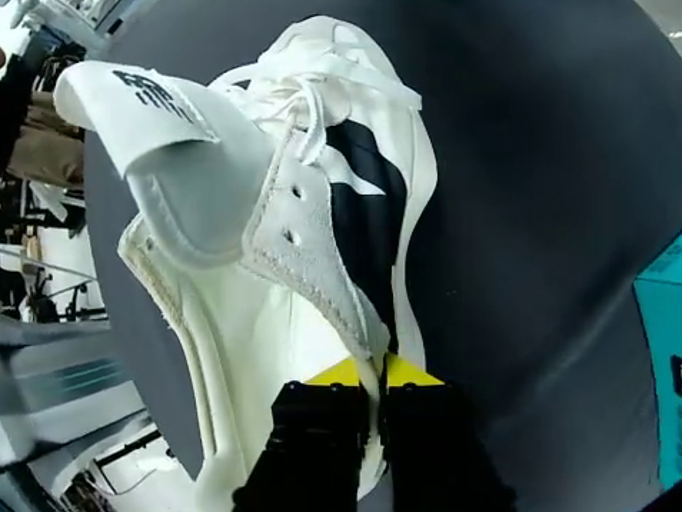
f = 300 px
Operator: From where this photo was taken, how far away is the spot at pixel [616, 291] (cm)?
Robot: Approx. 19.1 cm.
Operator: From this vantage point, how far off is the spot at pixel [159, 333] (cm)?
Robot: Approx. 34.5 cm.
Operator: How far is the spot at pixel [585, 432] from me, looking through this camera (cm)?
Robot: Approx. 19.5 cm.
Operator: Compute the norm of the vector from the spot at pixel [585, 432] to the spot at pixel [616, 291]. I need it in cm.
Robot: Approx. 15.6 cm.
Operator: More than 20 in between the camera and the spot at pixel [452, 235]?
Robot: Nope.
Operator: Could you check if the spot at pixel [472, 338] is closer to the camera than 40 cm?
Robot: Yep.
